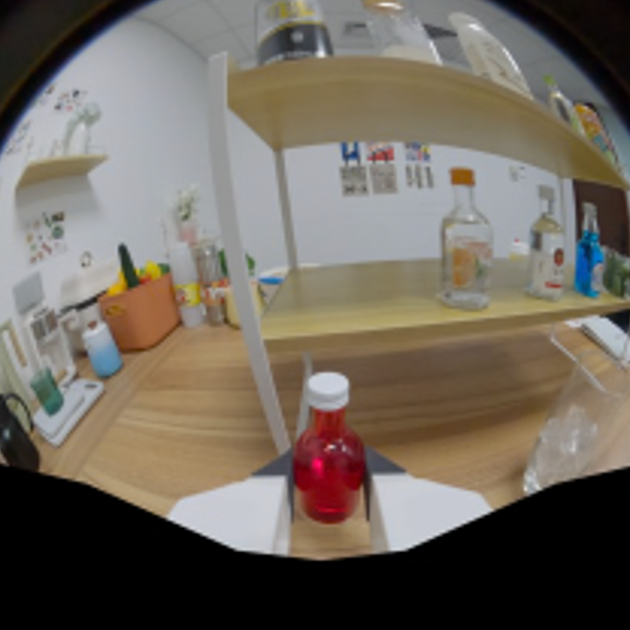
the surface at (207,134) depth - 149 cm
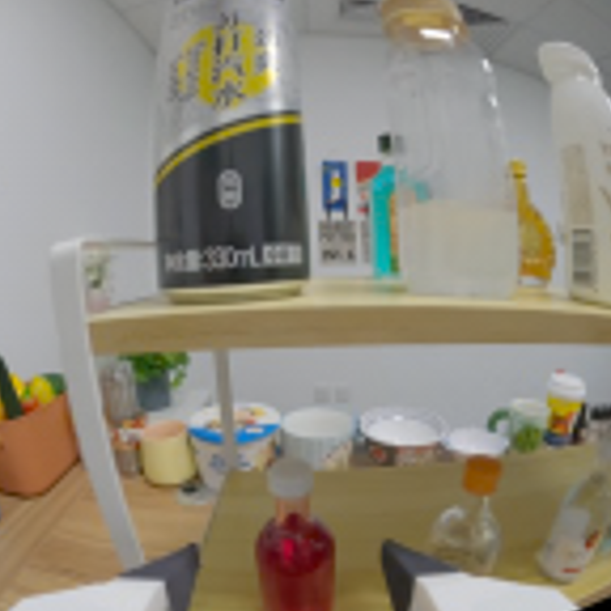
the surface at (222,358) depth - 30 cm
